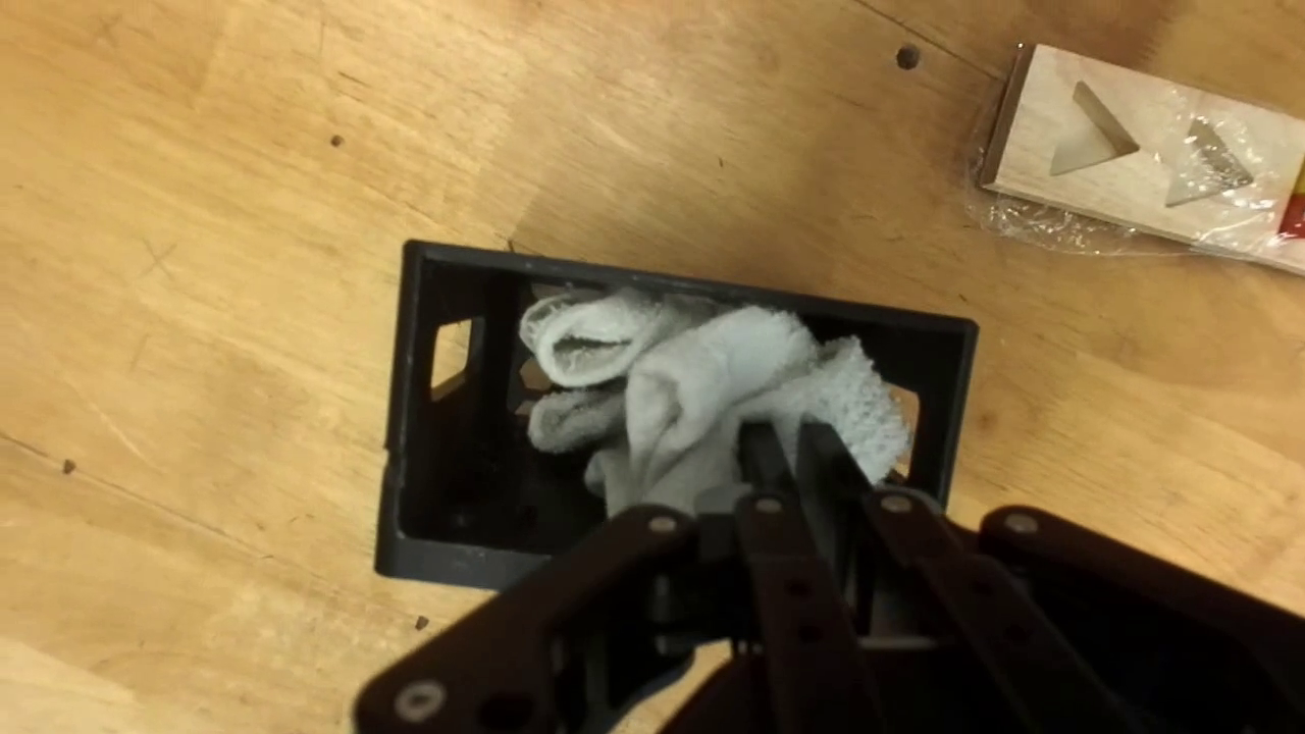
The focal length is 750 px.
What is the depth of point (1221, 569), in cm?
33.1
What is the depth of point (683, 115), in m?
0.294
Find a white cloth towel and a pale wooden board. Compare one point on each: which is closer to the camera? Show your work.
White cloth towel: at (731, 370), depth ≈ 17.6 cm
Pale wooden board: at (1116, 190), depth ≈ 28.8 cm
Depths: 17.6 < 28.8
Closer: white cloth towel
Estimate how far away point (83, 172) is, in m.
0.286
